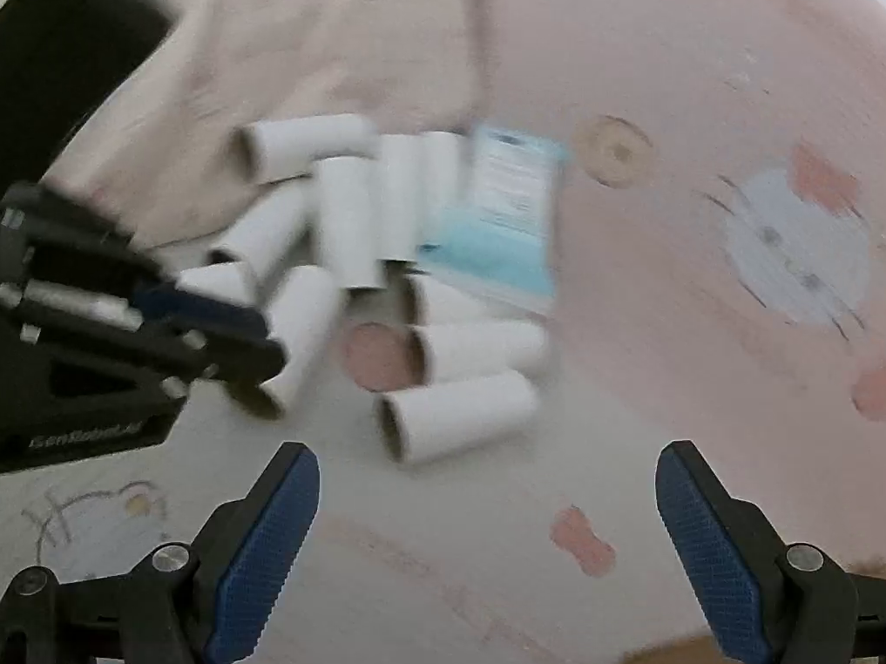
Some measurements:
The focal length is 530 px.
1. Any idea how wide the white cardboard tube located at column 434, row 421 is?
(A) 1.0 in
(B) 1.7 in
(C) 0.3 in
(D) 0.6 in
(B)
